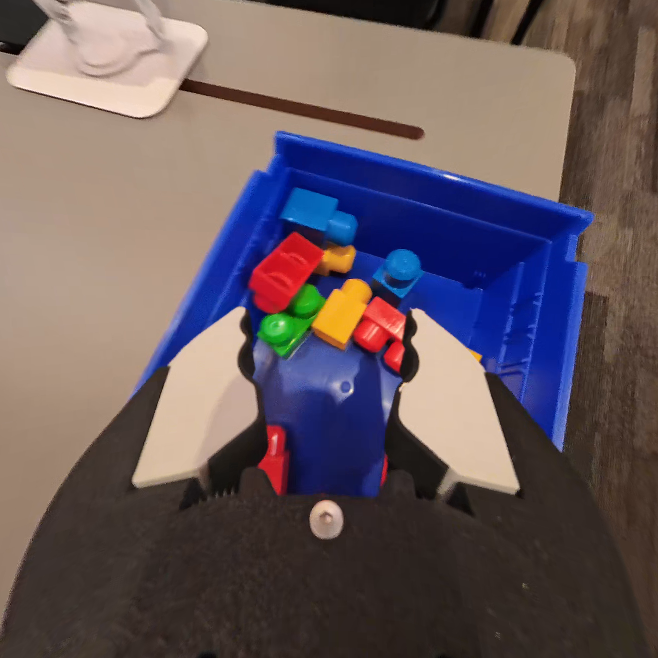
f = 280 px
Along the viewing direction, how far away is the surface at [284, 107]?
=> Somewhere near 0.334m.
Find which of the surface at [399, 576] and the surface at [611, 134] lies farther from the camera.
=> The surface at [611, 134] is the more distant one.
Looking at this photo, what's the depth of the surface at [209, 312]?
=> The depth is 0.183m.
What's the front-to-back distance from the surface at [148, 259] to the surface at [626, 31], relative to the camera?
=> 1.082m behind.
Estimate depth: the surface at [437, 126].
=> 0.319m.
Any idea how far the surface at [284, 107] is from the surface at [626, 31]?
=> 2.207m
